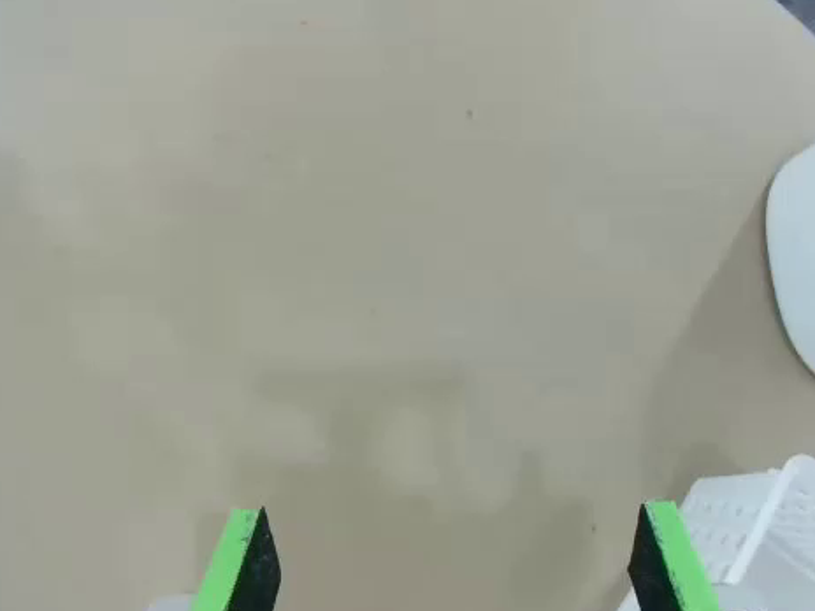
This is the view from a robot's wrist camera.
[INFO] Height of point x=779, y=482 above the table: 7.0 centimetres.
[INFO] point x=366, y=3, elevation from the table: 0.0 centimetres.
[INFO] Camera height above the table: 24.9 centimetres.
